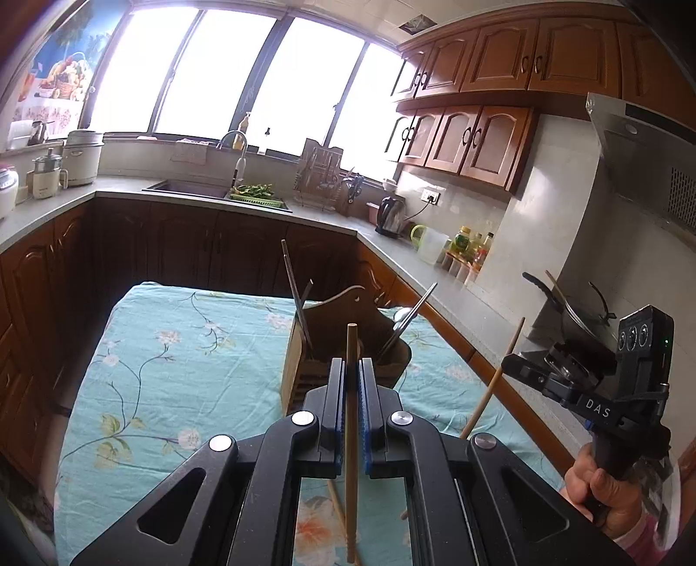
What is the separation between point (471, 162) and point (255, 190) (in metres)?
1.164

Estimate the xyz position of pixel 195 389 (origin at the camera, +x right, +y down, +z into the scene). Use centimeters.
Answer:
(-22.5, 13.8, 34.7)

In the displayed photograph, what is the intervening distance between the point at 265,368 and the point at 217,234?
3.367 ft

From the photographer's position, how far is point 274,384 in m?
0.420

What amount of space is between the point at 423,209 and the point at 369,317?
5.505 feet

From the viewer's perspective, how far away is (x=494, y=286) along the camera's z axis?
1.079 meters

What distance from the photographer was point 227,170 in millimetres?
1540

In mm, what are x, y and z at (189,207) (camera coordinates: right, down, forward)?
(-754, -421, 1110)

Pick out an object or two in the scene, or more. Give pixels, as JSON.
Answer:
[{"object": "light wooden chopstick", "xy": [350, 435]}]

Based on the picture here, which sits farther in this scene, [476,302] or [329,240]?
[329,240]

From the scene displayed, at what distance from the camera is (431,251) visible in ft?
4.561

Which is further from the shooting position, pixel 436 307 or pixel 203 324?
pixel 436 307

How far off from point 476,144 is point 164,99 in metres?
1.946

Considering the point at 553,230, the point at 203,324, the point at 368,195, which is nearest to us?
the point at 203,324

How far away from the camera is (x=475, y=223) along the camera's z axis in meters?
1.457

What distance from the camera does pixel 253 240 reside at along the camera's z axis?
51.80 inches

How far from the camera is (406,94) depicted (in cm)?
152.7

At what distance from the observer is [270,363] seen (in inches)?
18.07
